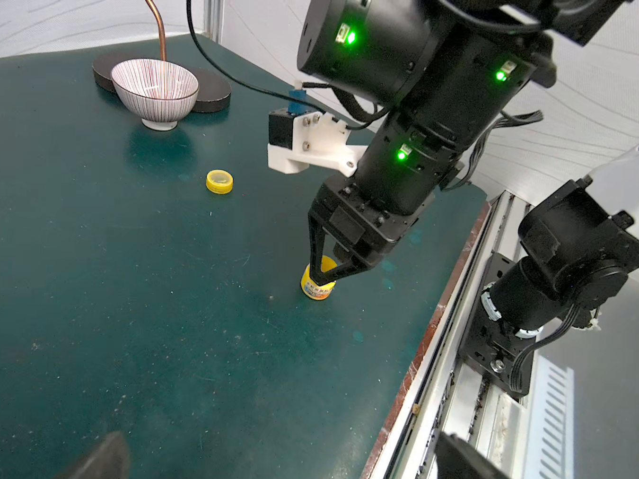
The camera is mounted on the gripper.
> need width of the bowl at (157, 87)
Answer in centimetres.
roughly 11.5 cm
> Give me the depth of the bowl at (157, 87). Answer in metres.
roughly 0.465 m
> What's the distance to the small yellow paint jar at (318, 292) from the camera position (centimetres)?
roughly 32.3 cm
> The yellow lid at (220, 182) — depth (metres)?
roughly 0.400 m
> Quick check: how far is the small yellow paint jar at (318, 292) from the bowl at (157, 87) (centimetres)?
roughly 37.8 cm
